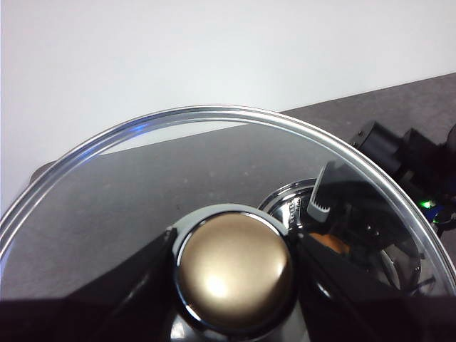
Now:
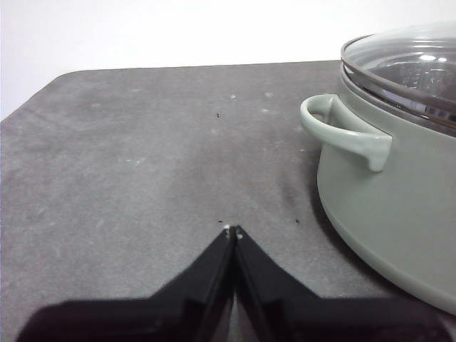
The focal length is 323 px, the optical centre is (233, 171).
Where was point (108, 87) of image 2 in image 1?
[83, 185]
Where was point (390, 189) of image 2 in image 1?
hidden
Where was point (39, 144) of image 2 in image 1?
[52, 268]
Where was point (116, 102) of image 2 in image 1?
[96, 205]
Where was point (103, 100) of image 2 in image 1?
[85, 204]
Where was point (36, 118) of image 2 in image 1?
[38, 237]
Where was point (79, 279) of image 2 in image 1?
out of view
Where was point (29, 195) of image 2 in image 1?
hidden
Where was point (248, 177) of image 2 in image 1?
hidden
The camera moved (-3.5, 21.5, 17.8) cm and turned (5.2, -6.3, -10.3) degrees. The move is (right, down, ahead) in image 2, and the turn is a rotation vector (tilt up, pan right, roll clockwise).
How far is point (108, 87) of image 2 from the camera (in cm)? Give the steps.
In image 1: (83, 185)
Lens distortion: small
Without the rotation = (83, 185) rotated by (-5.2, 6.3, 10.3) degrees = (121, 190)
Parallax in y = 190 - 87 = 103 px
Pixels from centre = 190 - 171 = 19 px
Depth = (focal length * move down - pixels from centre * move ahead) / parallax = (323 * 21.5 - 19 * 17.8) / 103 = (6944.5 - 338.2) / 103 = 6606.3 / 103 = 64.1 cm
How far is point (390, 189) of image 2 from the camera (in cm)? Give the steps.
In image 1: hidden, so can't triangulate
Depth ~ 20.9 cm
